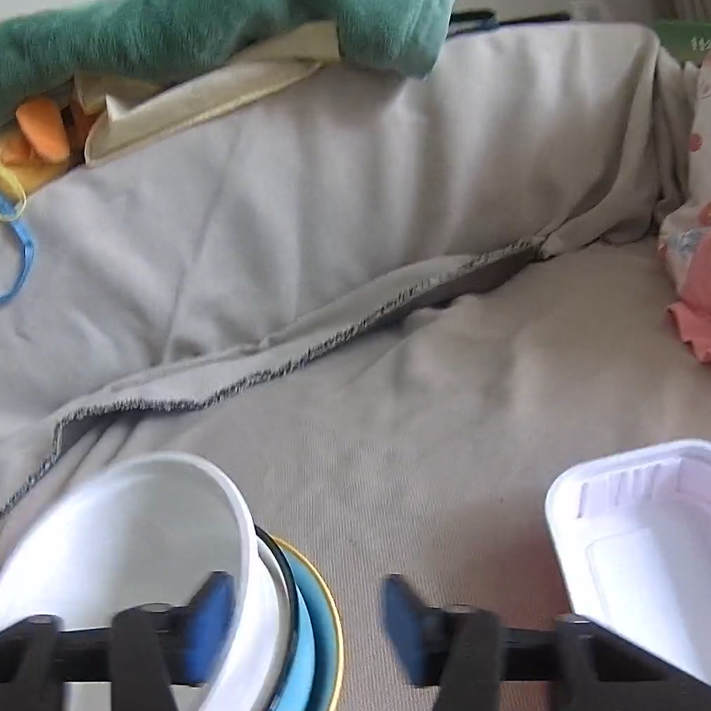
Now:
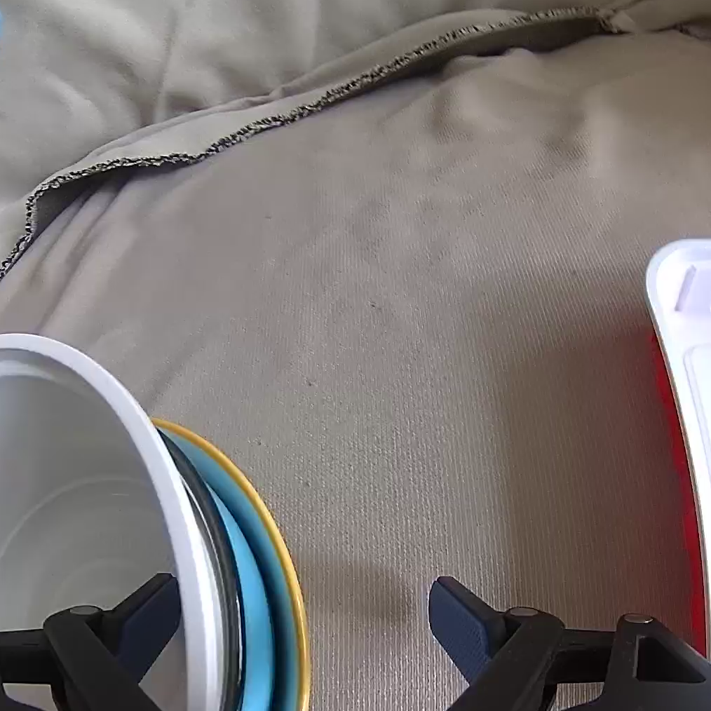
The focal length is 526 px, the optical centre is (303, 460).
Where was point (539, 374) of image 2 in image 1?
[475, 582]
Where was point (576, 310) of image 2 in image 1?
[502, 530]
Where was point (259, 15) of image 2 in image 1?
[253, 272]
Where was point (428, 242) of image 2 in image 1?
[391, 488]
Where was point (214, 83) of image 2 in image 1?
[214, 332]
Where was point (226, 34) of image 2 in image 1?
[224, 287]
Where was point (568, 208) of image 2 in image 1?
[498, 447]
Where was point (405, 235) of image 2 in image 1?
[374, 482]
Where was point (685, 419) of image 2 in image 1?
[572, 597]
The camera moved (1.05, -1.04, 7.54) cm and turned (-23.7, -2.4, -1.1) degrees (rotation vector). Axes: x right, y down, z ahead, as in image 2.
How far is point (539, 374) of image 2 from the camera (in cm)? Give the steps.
Match in image 1: (475, 582)
Lens distortion: too large to triangulate
Depth by eye ≈ 18.6 cm
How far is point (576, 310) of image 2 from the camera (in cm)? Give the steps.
Match in image 1: (502, 530)
Lens distortion: too large to triangulate
Depth by eye ≈ 19.0 cm
